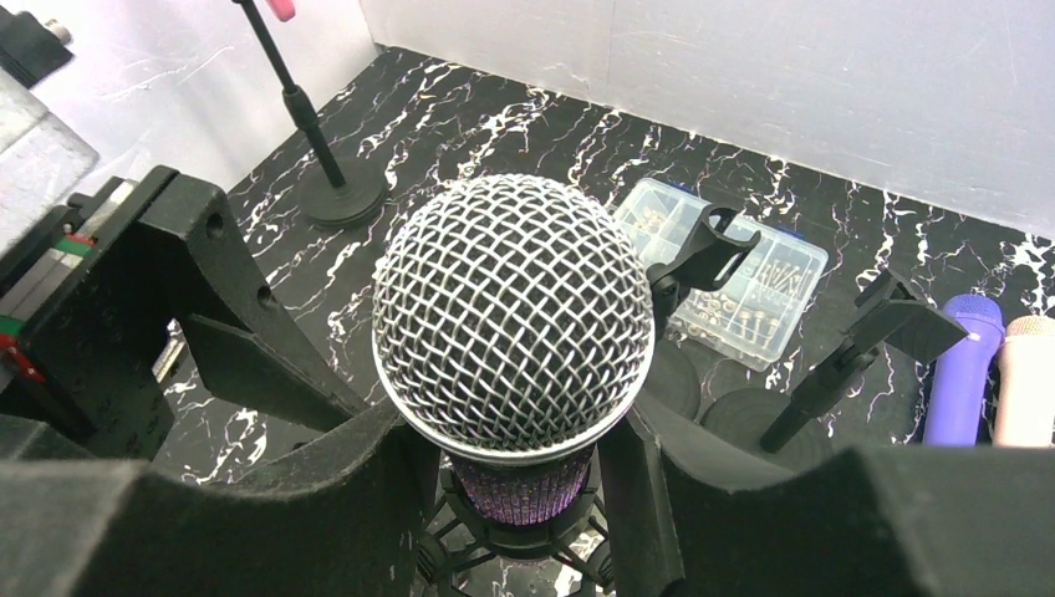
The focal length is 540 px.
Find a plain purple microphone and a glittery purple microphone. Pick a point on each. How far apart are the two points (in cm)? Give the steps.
Plain purple microphone: at (961, 370), depth ≈ 44.8 cm
Glittery purple microphone: at (514, 323), depth ≈ 8.3 cm
Gap in the image plane ≈ 36.9 cm
Depth gap = 44.8 − 8.3 = 36.5 cm
Distance = √(gap in the image plane² + depth gap²) = √(36.9² + 36.5²) = 51.9 cm
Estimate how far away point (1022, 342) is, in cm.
45.2
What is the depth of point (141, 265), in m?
0.147
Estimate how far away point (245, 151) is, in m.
0.734
